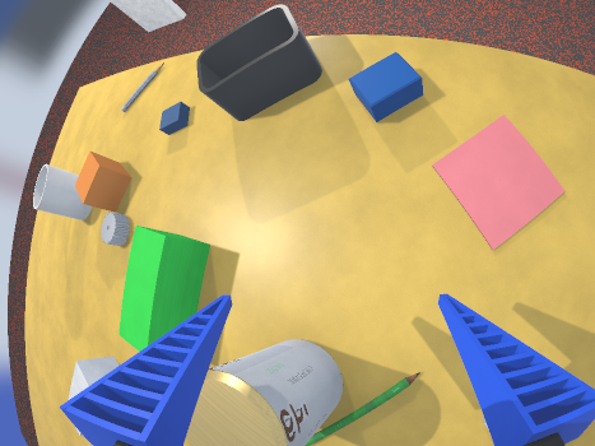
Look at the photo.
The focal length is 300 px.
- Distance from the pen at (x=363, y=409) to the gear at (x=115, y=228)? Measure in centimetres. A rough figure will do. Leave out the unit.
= 35
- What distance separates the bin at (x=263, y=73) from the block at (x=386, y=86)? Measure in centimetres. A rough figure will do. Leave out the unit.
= 11
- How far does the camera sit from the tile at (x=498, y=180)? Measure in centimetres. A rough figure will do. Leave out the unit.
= 19
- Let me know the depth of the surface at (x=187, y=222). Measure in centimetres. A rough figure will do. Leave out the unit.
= 31
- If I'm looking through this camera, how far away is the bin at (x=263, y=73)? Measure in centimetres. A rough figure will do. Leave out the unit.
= 25
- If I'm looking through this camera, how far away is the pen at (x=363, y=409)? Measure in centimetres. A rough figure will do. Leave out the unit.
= 20
